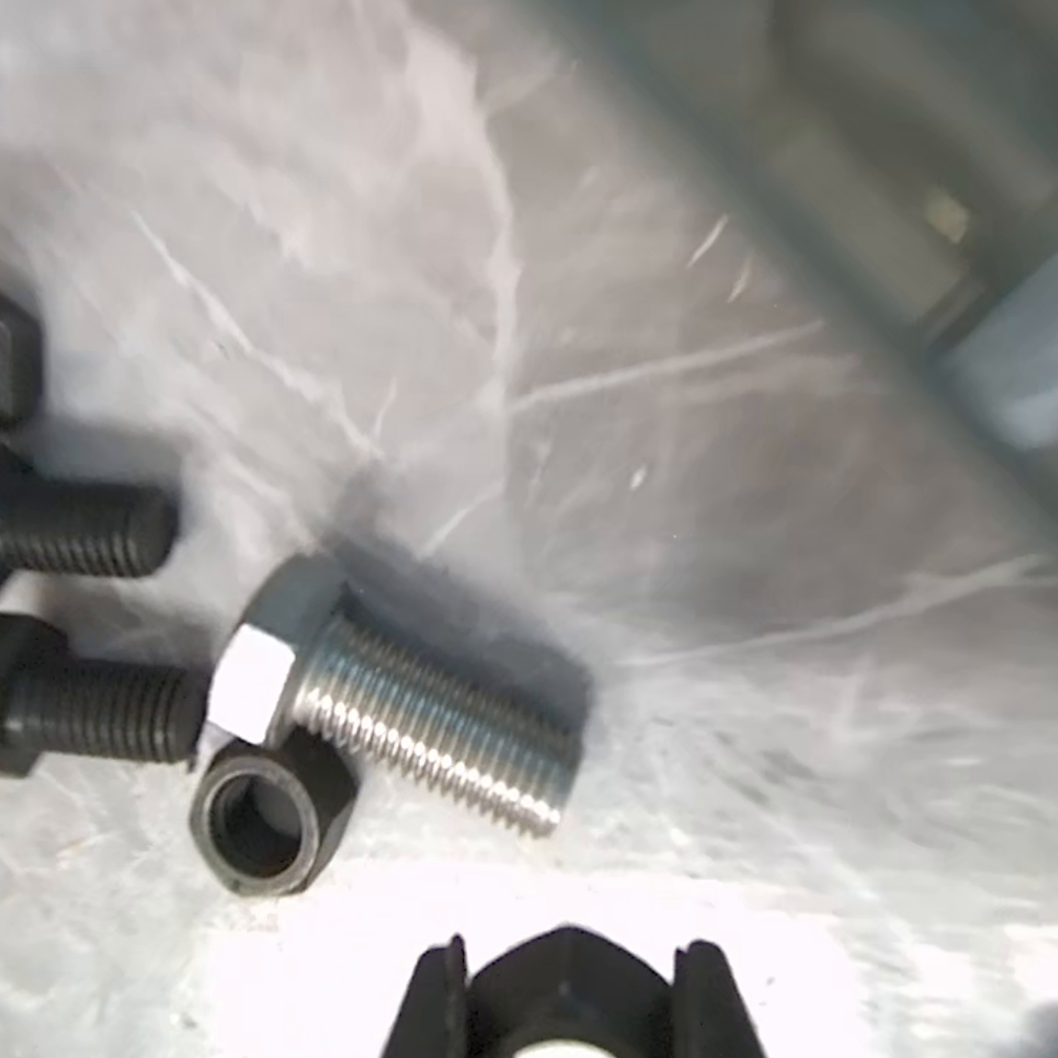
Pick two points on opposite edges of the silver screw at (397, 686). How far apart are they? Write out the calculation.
True span ≈ 4.9 cm
Opposite edges: (233, 633), (574, 744)
Span in pixels = √((574 − 233)² + (744 − 633)²) = 359 px
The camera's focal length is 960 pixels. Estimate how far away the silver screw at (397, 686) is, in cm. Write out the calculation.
Distance = focal length × true span / span in pixels = 960 × 4.9 / 359 = 13.1 cm
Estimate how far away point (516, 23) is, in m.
0.135
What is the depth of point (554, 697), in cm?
14.3
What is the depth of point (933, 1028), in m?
0.137
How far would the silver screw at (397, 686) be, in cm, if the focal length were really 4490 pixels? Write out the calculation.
Distance = focal length × true span / span in pixels = 4490 × 4.9 / 359 = 61.3 cm
